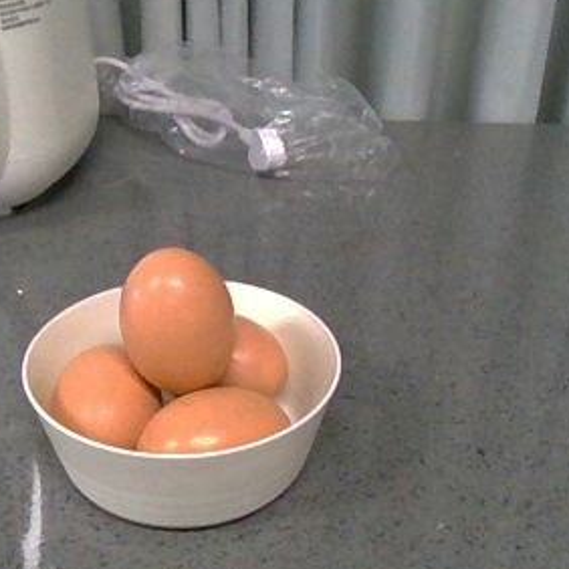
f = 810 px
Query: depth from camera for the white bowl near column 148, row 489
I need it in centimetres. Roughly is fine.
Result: about 27cm
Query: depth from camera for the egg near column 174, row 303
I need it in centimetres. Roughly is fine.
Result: about 28cm
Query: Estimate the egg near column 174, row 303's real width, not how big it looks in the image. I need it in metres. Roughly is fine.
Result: about 0.04m
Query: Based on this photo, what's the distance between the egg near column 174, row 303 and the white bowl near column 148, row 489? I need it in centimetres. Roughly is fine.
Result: about 6cm
